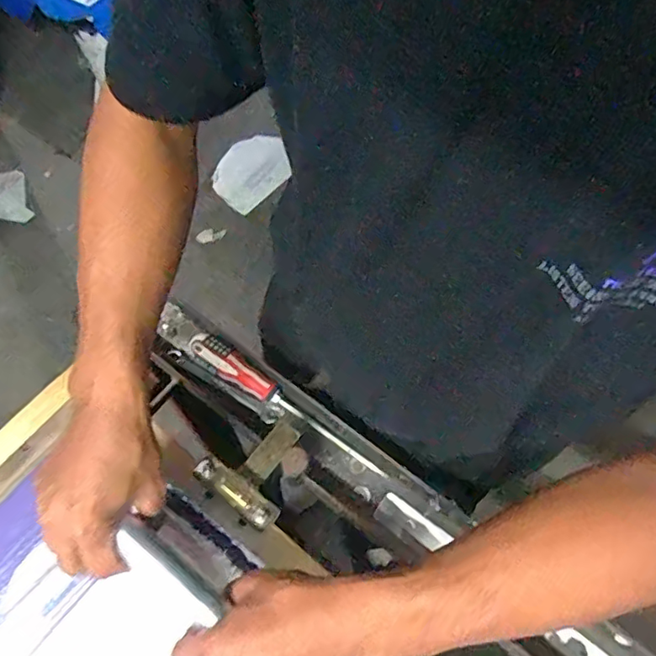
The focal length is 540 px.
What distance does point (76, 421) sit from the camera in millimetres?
381

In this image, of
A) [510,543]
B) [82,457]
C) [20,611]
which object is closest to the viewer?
[510,543]

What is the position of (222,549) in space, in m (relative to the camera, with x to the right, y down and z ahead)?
(-0.096, 0.201, 0.491)

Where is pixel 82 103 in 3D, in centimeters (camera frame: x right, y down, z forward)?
(-78.3, -71.6, 172.6)

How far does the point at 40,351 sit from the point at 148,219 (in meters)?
1.600

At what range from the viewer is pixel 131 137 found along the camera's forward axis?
1.219 ft

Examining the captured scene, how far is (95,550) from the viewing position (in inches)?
14.42

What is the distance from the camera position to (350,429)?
0.540m

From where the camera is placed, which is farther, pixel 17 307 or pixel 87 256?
pixel 17 307

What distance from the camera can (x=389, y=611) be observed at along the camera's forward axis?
0.321 metres

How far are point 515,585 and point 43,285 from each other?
1.753 m

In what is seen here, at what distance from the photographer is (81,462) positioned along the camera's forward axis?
0.369 metres

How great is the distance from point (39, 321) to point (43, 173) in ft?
1.579

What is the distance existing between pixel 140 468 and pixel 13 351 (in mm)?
1547

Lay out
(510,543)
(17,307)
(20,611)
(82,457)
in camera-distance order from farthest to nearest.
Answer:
(17,307), (20,611), (82,457), (510,543)

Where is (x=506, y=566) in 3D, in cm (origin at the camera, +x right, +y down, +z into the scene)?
(10.4, 13.9, 31.4)

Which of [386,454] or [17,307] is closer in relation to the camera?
[386,454]

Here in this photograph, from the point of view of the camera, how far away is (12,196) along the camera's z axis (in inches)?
65.25

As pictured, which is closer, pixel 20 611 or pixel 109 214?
pixel 109 214

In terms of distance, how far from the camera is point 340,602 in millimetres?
328

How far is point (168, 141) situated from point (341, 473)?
33.3 cm

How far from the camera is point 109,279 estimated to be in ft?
1.238

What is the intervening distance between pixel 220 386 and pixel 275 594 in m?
0.252
